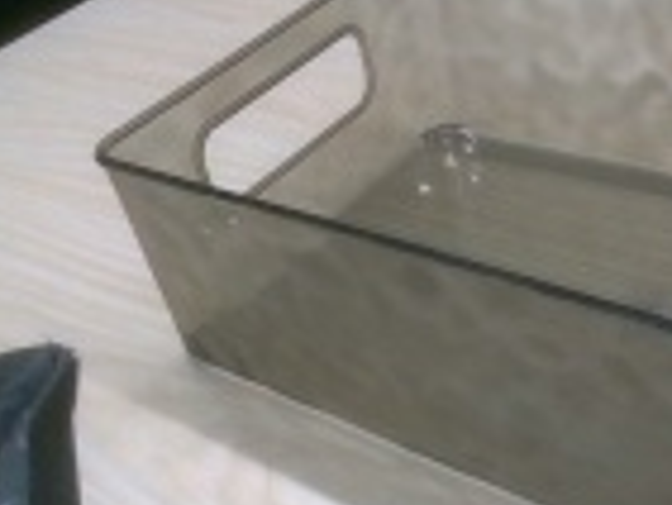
Is the distance from the camera to the spot at 150,69 greater than the distance to the spot at 641,11? Reply YES or NO. -> YES
How far does the camera sit from the spot at 598,26? Answer in a sentence. -> Along the camera's viewing axis, the spot at 598,26 is 0.348 m out.
What distance separates the spot at 593,445 from the camera? Answer in a sentence. -> From where the picture was taken, the spot at 593,445 is about 0.224 m away.
Measure the straight-line distance from the spot at 150,69 to the spot at 641,11. Answer in a sentence. -> The distance of the spot at 150,69 from the spot at 641,11 is about 0.273 m.
What is the distance between the camera and the spot at 579,92? Answer in a sentence. -> Relative to the camera, the spot at 579,92 sits at a depth of 0.368 m.
